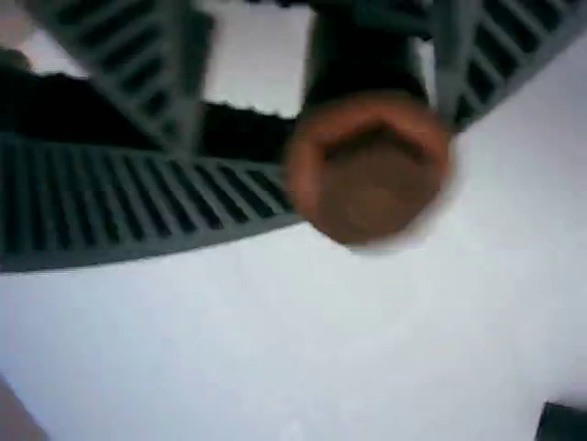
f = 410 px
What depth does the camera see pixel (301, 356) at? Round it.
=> 26 centimetres
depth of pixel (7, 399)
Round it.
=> 20 centimetres
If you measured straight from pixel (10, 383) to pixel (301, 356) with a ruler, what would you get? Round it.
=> 15 centimetres
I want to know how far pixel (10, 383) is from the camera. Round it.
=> 21 centimetres
